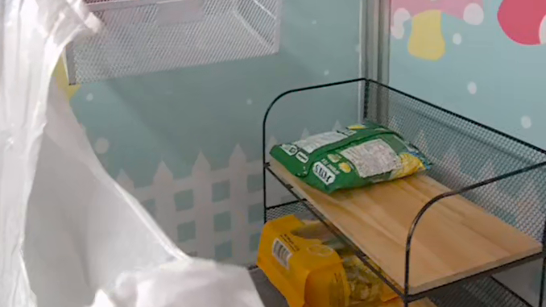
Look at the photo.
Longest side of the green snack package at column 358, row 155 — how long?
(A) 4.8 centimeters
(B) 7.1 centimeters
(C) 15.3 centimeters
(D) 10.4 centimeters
(C) 15.3 centimeters
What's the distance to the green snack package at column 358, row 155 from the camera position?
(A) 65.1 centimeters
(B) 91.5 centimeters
(A) 65.1 centimeters
